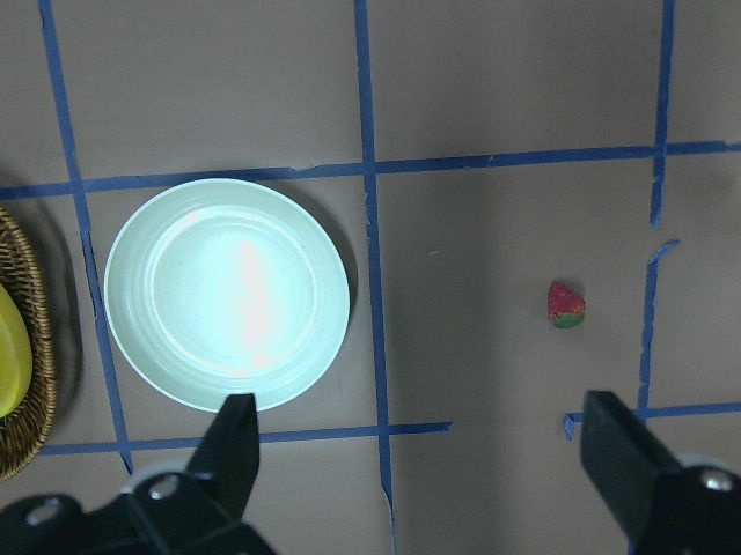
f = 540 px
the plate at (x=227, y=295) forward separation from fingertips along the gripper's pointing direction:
11.5 inches
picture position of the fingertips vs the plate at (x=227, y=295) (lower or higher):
lower
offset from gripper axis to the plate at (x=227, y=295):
left 5.8 inches and down 1.6 inches
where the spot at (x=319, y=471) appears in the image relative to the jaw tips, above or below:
below
